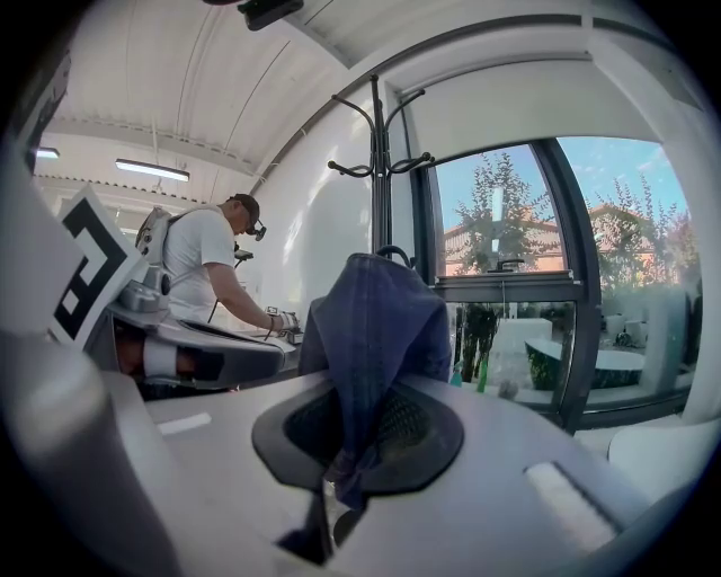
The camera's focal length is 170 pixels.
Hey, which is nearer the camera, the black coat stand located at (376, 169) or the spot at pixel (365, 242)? The black coat stand located at (376, 169), by the look of it.
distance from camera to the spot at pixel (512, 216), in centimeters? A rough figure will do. Estimated at 60 centimeters.
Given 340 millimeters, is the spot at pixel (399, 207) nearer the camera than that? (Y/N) N
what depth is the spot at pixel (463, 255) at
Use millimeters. I'd say 745 millimeters.
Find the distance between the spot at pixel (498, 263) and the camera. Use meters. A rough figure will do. Maybe 0.64 meters.
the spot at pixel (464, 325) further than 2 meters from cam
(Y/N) N
